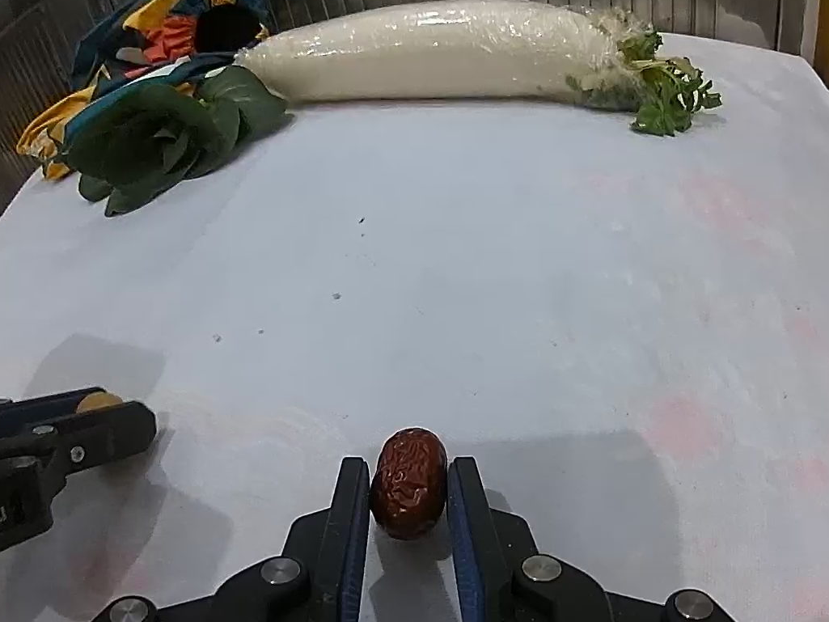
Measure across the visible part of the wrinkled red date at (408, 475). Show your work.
Real span ≈ 2.8 cm
Edges: (408, 429), (408, 539)
Apparent span = 539 - 429 = 110 px
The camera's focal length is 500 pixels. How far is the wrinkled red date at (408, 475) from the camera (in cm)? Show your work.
Depth = focal length · real span / apparent span = 500 · 2.8 / 110 = 12.7 cm
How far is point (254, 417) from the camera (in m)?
0.169
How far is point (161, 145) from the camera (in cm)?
32.0
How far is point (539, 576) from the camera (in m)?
0.075
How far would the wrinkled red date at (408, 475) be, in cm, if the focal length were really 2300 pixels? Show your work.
Depth = focal length · real span / apparent span = 2300 · 2.8 / 110 = 58.5 cm
